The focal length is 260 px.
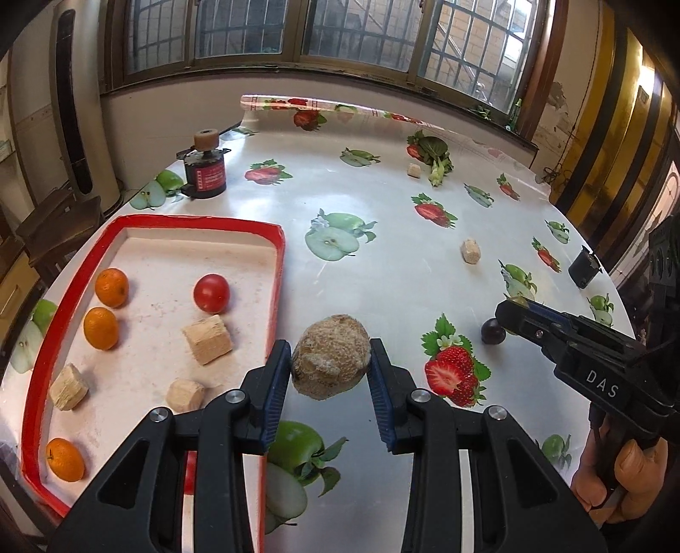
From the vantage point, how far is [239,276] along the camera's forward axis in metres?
0.237

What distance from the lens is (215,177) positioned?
309 mm

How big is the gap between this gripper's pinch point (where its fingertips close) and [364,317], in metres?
0.105

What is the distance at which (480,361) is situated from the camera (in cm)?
21.3

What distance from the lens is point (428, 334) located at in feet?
0.743

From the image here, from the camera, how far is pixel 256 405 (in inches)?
2.87

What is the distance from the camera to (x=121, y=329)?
174 mm

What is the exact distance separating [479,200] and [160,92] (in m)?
1.744

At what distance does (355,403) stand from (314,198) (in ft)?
0.881

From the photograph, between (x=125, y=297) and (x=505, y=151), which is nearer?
(x=125, y=297)

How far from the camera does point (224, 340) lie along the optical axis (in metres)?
0.175

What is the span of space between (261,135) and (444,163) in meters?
0.396

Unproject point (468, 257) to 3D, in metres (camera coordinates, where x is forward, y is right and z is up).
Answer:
(0.296, 0.179, 0.027)

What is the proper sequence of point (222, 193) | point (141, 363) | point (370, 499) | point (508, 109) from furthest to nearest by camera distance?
point (508, 109)
point (222, 193)
point (141, 363)
point (370, 499)

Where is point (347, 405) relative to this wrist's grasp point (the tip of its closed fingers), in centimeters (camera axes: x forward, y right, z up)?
(4.6, 1.6, -5.8)

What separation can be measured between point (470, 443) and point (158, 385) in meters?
0.197

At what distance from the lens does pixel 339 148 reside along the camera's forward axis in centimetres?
49.1

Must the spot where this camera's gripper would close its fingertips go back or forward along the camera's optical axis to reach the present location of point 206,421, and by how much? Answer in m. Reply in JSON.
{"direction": "back", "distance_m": 0.068}

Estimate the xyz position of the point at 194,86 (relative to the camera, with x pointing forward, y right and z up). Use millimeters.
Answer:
(1034, -748, 1086)

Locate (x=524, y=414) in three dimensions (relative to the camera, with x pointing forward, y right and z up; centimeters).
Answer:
(17.5, 19.3, -13.2)

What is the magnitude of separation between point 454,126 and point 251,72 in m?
1.072

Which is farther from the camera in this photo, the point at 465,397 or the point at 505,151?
the point at 505,151

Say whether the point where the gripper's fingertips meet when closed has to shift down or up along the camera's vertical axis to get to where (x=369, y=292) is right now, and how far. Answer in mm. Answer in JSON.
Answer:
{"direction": "up", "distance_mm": 22}

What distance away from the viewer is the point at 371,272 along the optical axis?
26.9 cm

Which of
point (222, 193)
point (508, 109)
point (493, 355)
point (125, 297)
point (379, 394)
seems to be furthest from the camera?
point (508, 109)

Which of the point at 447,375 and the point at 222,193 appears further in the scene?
the point at 222,193

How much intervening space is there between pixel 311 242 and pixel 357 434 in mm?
199
